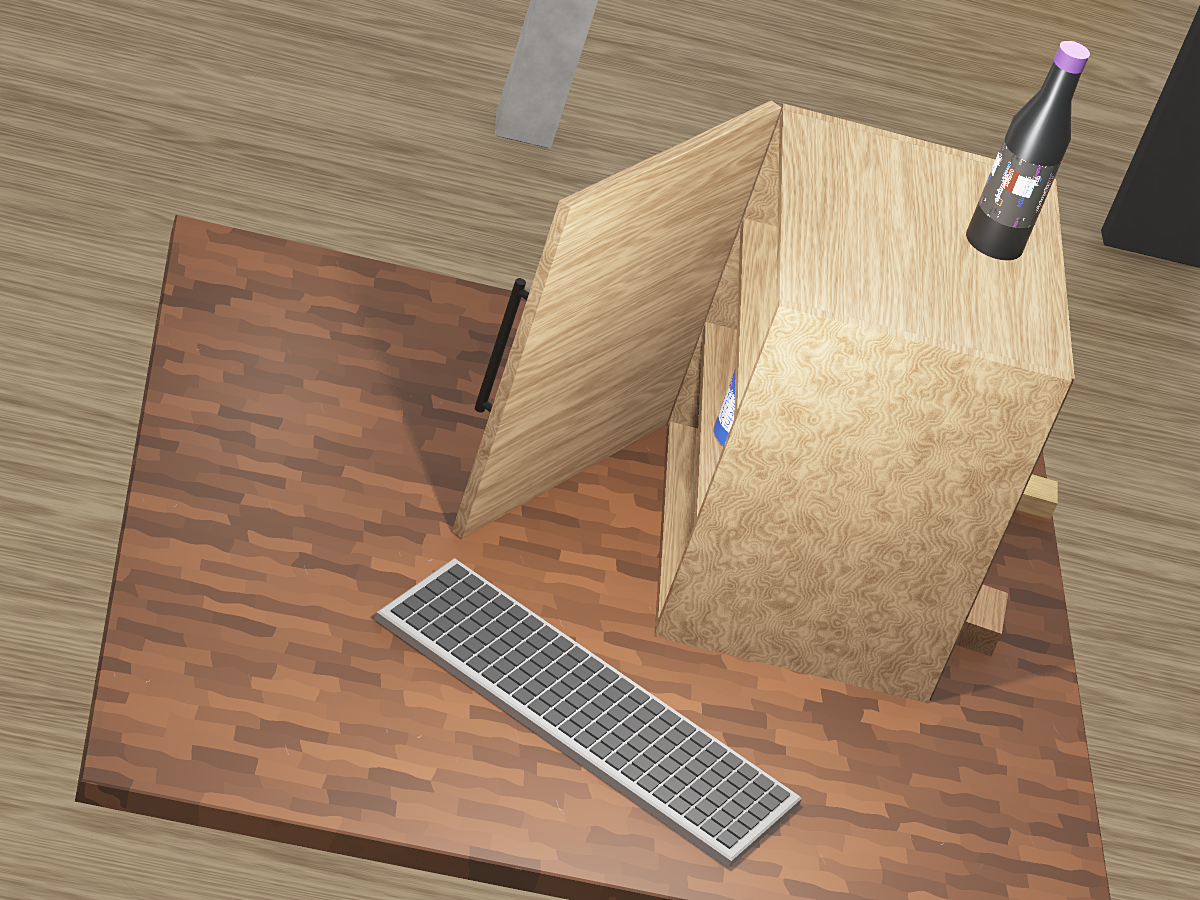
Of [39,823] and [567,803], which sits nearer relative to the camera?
[567,803]

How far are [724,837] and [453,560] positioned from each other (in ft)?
1.394

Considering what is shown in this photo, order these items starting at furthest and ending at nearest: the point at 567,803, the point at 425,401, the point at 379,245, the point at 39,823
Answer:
the point at 379,245
the point at 39,823
the point at 425,401
the point at 567,803

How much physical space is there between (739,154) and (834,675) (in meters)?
0.537

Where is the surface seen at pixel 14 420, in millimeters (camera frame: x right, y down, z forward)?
(-813, -41, 5027)

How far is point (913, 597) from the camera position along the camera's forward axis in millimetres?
3605

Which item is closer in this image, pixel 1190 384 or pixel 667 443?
pixel 667 443

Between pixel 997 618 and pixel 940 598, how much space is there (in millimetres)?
188

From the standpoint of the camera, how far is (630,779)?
3456 mm

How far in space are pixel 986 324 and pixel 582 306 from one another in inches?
15.93

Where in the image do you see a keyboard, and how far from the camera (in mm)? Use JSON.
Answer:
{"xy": [590, 711], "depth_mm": 3512}

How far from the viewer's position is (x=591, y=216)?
11.422ft

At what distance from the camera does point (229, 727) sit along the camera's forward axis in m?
3.382

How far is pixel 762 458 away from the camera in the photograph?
11.514ft

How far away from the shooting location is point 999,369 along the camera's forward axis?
3431 mm

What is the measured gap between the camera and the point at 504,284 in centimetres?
560.0

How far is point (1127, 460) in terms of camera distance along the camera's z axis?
5691 millimetres

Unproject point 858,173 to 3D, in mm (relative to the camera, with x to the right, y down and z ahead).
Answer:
(258, -276, 3621)
